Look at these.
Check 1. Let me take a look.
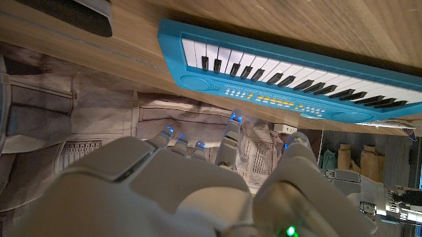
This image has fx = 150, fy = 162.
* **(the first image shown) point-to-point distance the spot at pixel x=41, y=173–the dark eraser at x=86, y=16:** 537mm
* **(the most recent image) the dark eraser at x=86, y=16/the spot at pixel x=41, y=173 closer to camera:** the dark eraser at x=86, y=16
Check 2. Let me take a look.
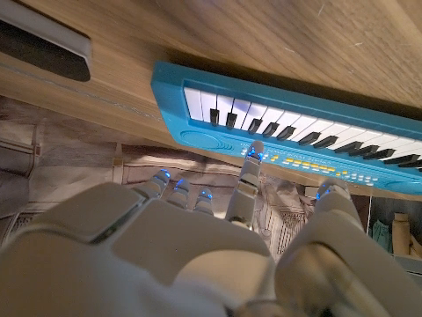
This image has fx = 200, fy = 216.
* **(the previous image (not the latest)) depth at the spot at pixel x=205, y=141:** 769mm
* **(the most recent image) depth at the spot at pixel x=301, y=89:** 196mm
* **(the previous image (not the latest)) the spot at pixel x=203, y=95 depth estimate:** 603mm
